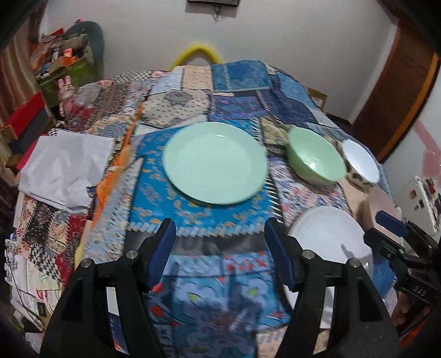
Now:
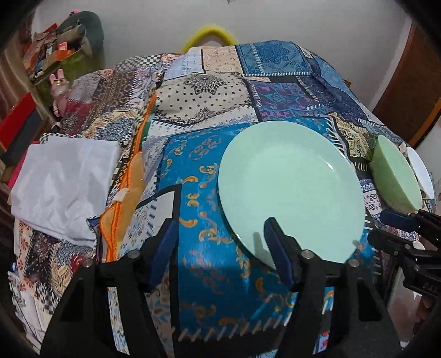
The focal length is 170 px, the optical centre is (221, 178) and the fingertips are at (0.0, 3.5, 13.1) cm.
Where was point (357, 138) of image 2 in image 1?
[275, 131]
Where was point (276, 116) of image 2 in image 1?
[220, 120]
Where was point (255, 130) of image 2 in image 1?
[193, 127]
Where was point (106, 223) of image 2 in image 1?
[101, 188]
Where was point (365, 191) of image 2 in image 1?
[274, 165]
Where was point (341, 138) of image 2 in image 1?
[261, 131]
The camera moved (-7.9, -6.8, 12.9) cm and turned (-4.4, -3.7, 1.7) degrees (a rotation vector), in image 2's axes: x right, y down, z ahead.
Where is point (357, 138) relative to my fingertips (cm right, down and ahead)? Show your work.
In image 1: (275, 131)
Lens distortion: too large to triangulate
Depth by eye ~ 19.8 cm
Right of the camera ~ 21.4 cm
Down from the camera ~ -6.2 cm
From the fingertips = (right, down, depth) - fingertips = (21.4, -6.2, 19.8) - (0.0, 3.5, 13.1) = (21.4, -9.7, 6.7) cm
Between the fingers? no
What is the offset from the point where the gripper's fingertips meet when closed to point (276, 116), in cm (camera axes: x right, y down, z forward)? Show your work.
In image 1: (220, 120)
Lens distortion: too large to triangulate
Depth by eye ~ 27.6 cm
Right of the camera ~ 9.8 cm
Down from the camera ~ -11.1 cm
From the fingertips = (right, down, depth) - fingertips = (9.8, -11.1, 27.6) - (0.0, 3.5, 13.1) = (9.8, -14.6, 14.5) cm
Between the fingers? no
